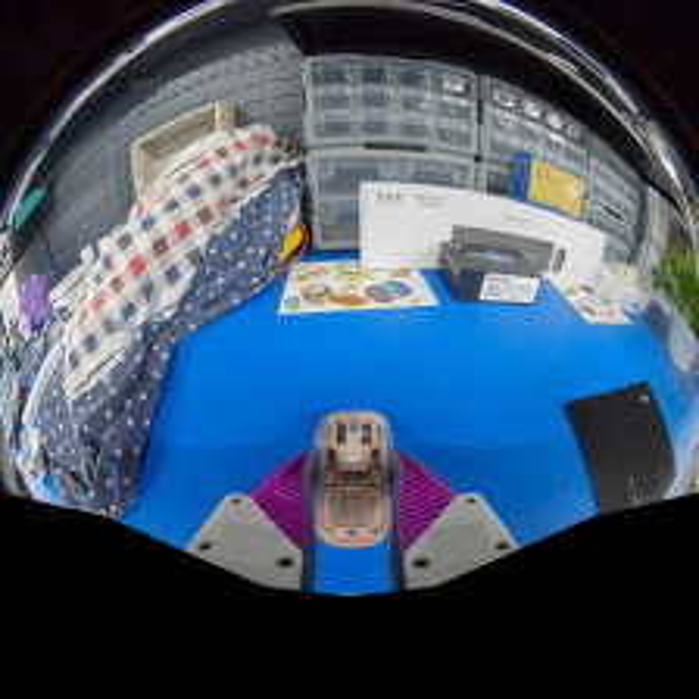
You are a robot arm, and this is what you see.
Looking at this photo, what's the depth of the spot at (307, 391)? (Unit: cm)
26
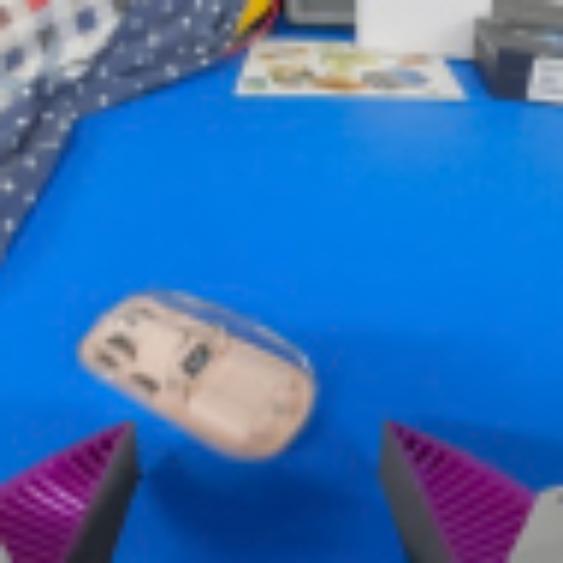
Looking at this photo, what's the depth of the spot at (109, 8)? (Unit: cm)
39
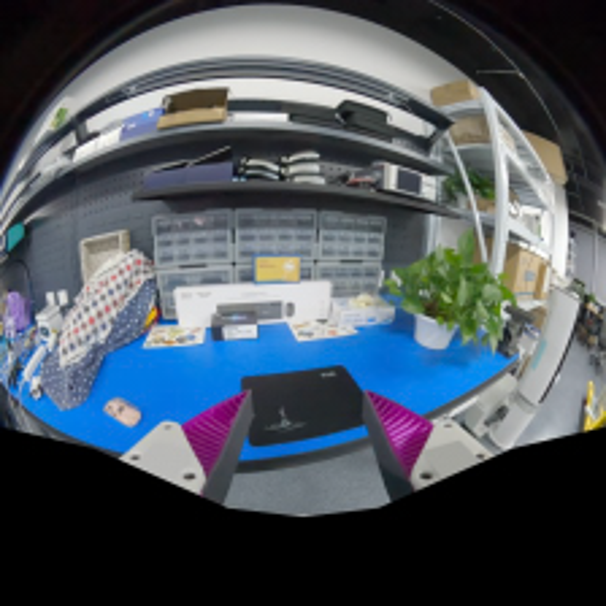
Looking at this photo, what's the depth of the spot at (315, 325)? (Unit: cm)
82
